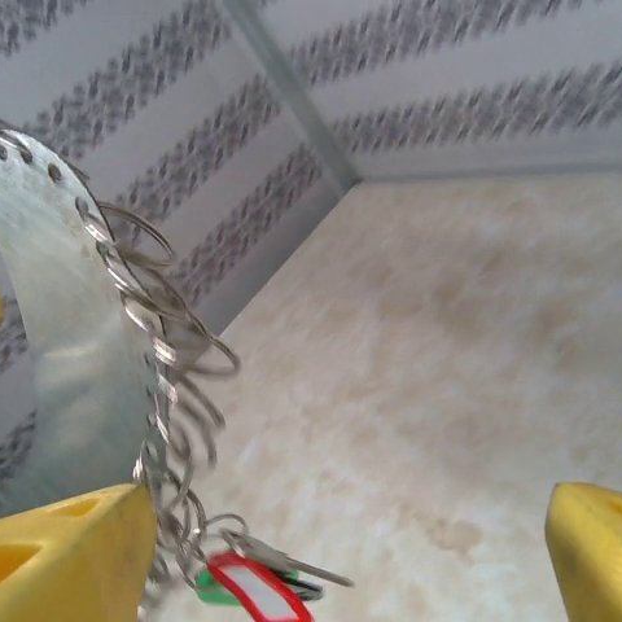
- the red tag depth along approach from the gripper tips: 0.039 m
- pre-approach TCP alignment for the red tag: left by 0.031 m, then down by 0.072 m
